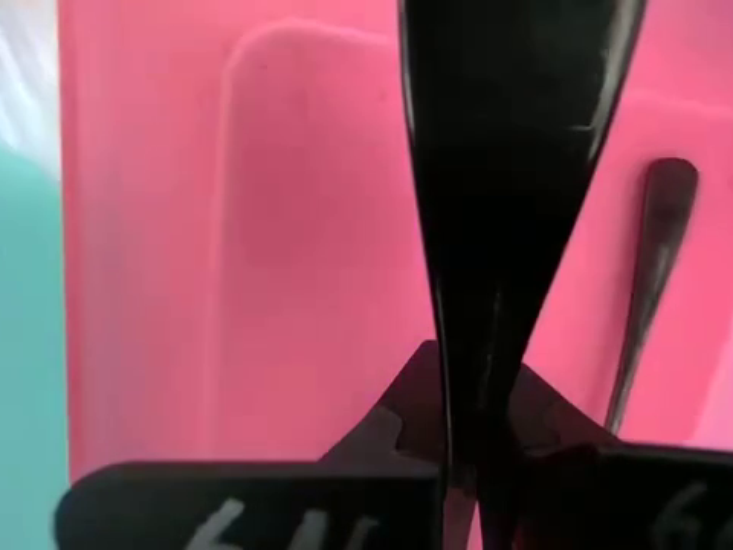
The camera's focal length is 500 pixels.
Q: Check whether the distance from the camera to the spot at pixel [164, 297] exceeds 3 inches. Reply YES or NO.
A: YES
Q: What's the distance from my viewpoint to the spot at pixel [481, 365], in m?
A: 0.063
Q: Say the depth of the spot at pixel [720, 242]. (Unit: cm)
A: 14.9
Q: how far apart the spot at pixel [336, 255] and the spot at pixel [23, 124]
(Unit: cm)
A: 8.3
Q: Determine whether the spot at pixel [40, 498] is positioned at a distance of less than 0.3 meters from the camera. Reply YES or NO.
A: YES
